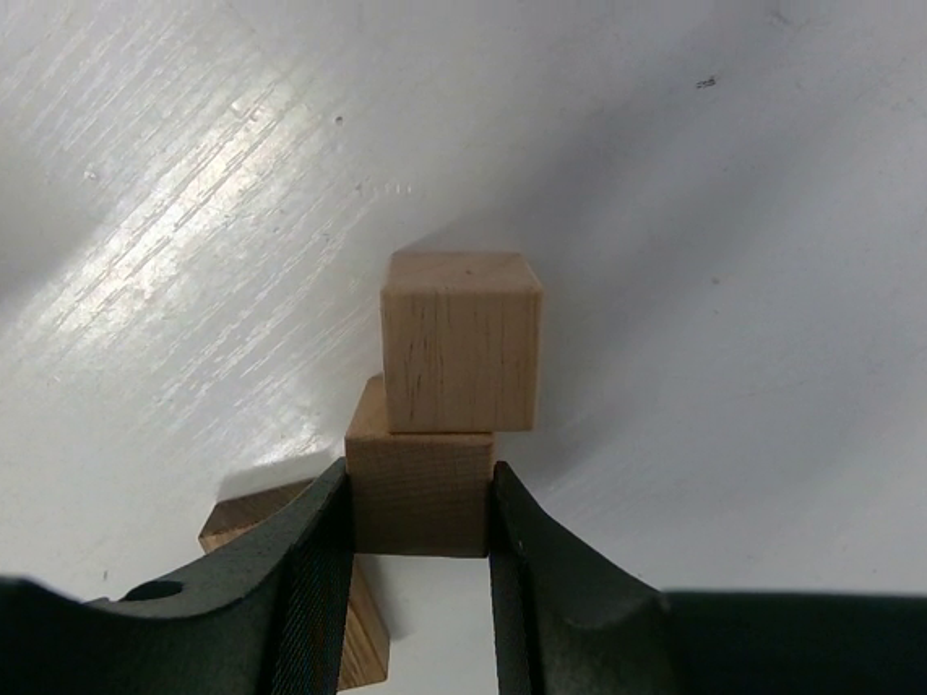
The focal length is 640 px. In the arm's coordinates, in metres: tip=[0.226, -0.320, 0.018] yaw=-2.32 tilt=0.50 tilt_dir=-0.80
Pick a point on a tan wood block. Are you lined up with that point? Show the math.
Tan wood block: at (421, 487)
Where the gripper would land: (422, 469)
Error right in the picture ≈ 0.000 m
Error up in the picture ≈ 0.006 m, after correcting for the viewing angle (in raw pixels, the point is below the landing spot)
Picture right, in the arm's axes = (cos(yaw), sin(yaw)) = (cos(-2.32), sin(-2.32)) = (-0.681, -0.732)
Picture up, in the arm's axes = (-sin(yaw), cos(yaw)) = (0.732, -0.681)
Move = error right * picture right + error up * picture up = 0.000 * (-0.681, -0.732) + 0.006 * (0.732, -0.681) = (0.004, -0.004) m
New position = tip + move = (0.226, -0.320) + (0.004, -0.004) = (0.230, -0.324) m
Distance to move = sqrt(0.004^2 + (-0.004)^2) = 0.006 m
Lined up (within 0.02 m)? 0.006 < 0.02, so yes
